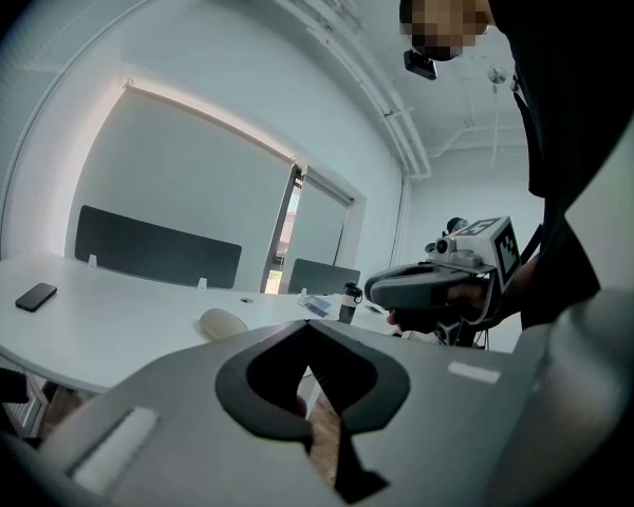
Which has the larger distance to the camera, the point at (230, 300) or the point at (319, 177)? the point at (319, 177)
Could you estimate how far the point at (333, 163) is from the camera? approximately 118.4 centimeters
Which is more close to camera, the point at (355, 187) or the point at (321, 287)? the point at (321, 287)
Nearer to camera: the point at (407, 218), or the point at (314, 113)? the point at (314, 113)
